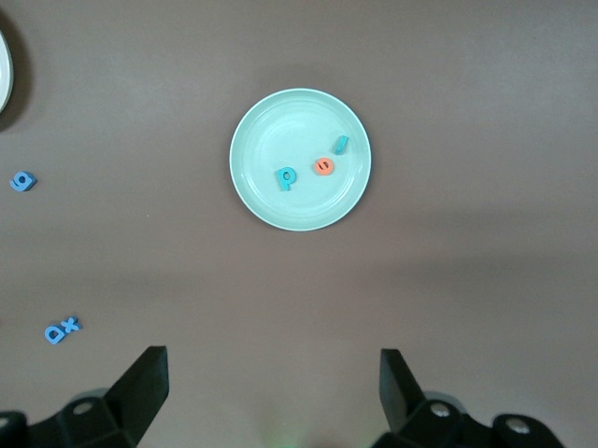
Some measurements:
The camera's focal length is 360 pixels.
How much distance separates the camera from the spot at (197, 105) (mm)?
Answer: Approx. 518 millimetres
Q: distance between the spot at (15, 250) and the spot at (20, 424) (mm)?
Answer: Approx. 609 millimetres
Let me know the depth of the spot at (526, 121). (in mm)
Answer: Approx. 507 millimetres
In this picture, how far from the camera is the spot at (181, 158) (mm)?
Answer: Approx. 537 millimetres
